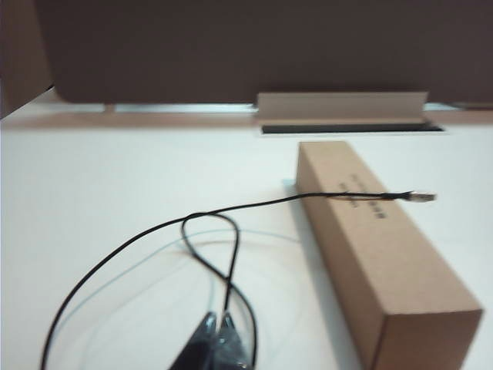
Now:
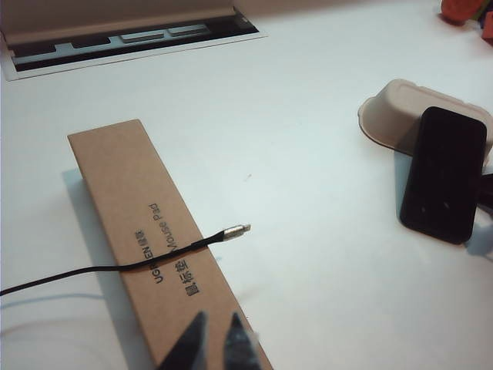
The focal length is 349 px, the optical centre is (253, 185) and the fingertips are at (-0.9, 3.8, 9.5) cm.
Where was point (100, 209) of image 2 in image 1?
[315, 170]
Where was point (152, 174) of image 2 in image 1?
[354, 162]
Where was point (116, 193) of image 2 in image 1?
[328, 165]
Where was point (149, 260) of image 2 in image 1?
[348, 193]
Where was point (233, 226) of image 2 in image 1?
[420, 192]
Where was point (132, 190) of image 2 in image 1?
[339, 166]
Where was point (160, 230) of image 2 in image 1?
[358, 186]
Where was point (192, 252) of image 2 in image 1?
[382, 200]
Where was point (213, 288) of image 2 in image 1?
[398, 219]
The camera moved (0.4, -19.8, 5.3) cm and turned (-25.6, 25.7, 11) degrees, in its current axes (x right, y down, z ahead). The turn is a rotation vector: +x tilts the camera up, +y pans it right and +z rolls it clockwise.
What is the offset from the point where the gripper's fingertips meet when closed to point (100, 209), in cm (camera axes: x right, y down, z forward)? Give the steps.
In image 1: (315, 170)
Lens distortion: small
Without the rotation = (315, 170) rotated by (25.6, -25.7, -11) degrees = (129, -3)
Shift in y = -3 - 209 = -212 px
Pixels from centre = -3 - 185 = -188 px
Depth = (focal length * move down - pixels from centre * move ahead) / shift = (349 * (-19.8) - (-188) * 5.3) / (-212) = (-6910.2 - (-996.4)) / (-212) = -5913.8 / (-212) = 27.9 cm
Right of the camera = (x - centre x) * depth / focal length = (100 - 253) * 27.9 / 349 = -12.2 cm
Down from the camera = (y - centre y) * depth / focal length = (209 - 185) * 27.9 / 349 = 1.9 cm
From the fingertips = (right, down, depth) - fingertips = (-12.2, 1.9, 27.9) - (-0.9, 3.8, 9.5) = (-11.3, -1.9, 18.4) cm
Between the fingers? no
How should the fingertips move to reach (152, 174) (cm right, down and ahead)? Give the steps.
In image 1: (354, 162)
Lens distortion: small
Without the rotation = (354, 162) rotated by (25.6, -25.7, -11) degrees = (171, -17)
Shift in y = -17 - 174 = -191 px
Pixels from centre = -17 - 185 = -202 px
Depth = (focal length * move down - pixels from centre * move ahead) / shift = (349 * (-19.8) - (-202) * 5.3) / (-191) = (-6910.2 - (-1070.6)) / (-191) = -5839.6 / (-191) = 30.6 cm
Right of the camera = (x - centre x) * depth / focal length = (152 - 253) * 30.6 / 349 = -8.9 cm
Down from the camera = (y - centre y) * depth / focal length = (174 - 185) * 30.6 / 349 = -1.0 cm
From the fingertips = (right, down, depth) - fingertips = (-8.9, -1.0, 30.6) - (-0.9, 3.8, 9.5) = (-8.0, -4.8, 21.1) cm
Between the fingers? no
